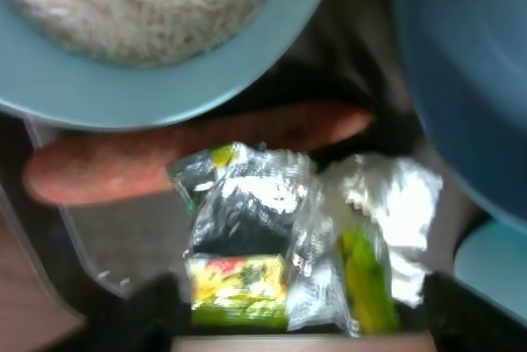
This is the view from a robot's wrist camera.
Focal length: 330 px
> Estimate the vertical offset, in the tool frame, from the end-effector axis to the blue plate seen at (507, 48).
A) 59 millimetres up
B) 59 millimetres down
A) 59 millimetres up
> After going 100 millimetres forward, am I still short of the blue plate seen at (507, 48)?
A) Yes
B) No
B) No
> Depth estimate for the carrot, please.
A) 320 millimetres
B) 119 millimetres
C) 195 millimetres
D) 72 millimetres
B) 119 millimetres
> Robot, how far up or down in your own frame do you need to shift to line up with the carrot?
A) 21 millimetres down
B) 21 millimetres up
B) 21 millimetres up
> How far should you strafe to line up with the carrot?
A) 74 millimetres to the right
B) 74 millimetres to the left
B) 74 millimetres to the left
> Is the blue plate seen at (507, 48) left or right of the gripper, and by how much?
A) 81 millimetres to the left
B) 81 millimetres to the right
B) 81 millimetres to the right
